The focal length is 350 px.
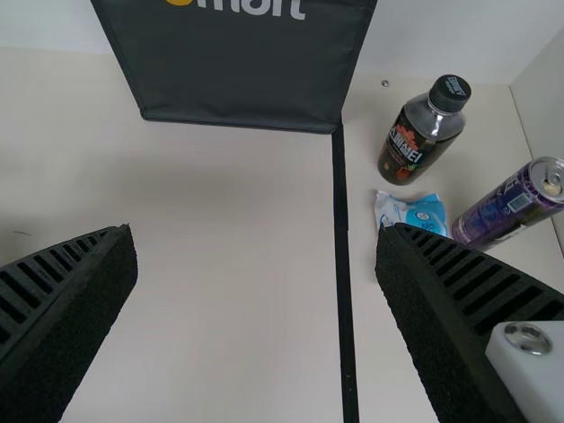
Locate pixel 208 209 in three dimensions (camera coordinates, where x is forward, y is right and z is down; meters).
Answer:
(0.467, -0.097, -0.002)

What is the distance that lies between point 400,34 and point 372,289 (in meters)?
0.384

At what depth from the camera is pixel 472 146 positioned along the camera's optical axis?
1.804ft

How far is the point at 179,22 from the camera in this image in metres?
0.378

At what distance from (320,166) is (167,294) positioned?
0.268m

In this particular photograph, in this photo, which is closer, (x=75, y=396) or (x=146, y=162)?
(x=75, y=396)

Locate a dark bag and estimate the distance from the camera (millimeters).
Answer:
(237, 77), 447 millimeters

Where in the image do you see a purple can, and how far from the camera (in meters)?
(509, 207), 0.382 meters

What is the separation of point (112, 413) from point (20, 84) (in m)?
0.488

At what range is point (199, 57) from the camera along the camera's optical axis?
419mm

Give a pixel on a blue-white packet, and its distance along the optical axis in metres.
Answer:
[412, 212], 0.431 metres

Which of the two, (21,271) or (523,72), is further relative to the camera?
(523,72)

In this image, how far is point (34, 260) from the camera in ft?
0.283

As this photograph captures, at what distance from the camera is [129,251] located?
0.110 meters

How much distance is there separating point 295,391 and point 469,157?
0.422 m

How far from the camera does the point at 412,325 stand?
86 millimetres

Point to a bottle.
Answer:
[419,135]

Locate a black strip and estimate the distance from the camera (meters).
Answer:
[341, 266], 0.451 meters

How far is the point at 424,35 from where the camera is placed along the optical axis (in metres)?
0.533

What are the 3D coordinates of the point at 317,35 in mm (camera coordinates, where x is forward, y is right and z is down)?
(392, 40, -197)

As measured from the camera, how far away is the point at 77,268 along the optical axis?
87mm

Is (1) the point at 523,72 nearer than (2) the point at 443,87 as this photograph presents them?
No
